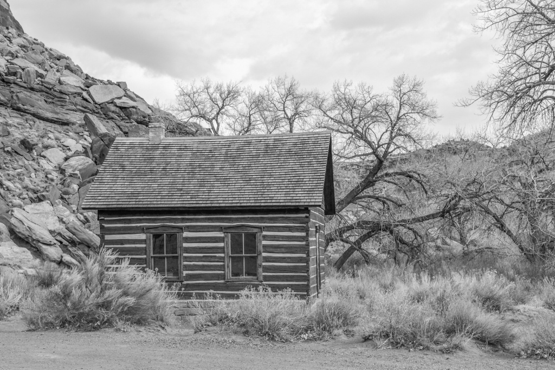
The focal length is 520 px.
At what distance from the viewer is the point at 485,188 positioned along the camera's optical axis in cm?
1761

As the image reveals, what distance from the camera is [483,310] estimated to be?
37.2ft

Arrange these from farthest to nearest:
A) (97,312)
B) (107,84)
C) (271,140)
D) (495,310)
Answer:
1. (107,84)
2. (271,140)
3. (495,310)
4. (97,312)

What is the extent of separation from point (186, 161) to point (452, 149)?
11.6 meters

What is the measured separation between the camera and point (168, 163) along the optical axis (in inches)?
614

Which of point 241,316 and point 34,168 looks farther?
point 34,168

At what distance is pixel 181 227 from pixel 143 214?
1.14m

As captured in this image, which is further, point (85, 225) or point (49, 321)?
point (85, 225)

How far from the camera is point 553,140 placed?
15.9 m

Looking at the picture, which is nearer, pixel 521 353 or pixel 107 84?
pixel 521 353

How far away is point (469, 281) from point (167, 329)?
8563 mm

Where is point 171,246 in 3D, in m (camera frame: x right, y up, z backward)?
(-2.93, -1.71, -14.29)

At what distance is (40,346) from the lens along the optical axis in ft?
29.5

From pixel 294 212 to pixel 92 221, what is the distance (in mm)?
12136

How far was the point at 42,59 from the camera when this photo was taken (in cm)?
3366

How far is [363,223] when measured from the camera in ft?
66.7

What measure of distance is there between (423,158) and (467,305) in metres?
11.1

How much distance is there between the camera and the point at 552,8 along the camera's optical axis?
40.4 ft

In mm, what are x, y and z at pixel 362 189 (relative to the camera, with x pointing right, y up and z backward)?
(3450, -175, -20875)

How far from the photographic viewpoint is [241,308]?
10.6 metres

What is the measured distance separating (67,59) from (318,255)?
28.9 m

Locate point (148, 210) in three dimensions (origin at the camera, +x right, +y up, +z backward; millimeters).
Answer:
(-3533, -696, -14117)

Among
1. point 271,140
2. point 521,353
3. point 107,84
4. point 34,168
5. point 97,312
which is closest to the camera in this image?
point 521,353
